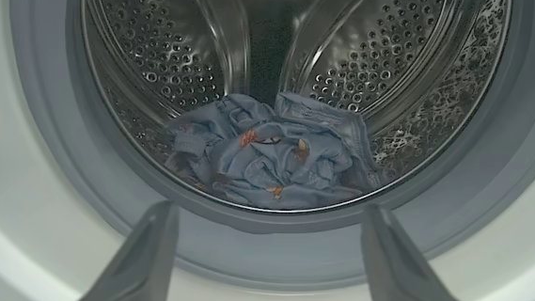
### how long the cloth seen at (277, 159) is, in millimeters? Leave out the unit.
190

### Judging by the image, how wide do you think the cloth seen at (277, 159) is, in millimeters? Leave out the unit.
93

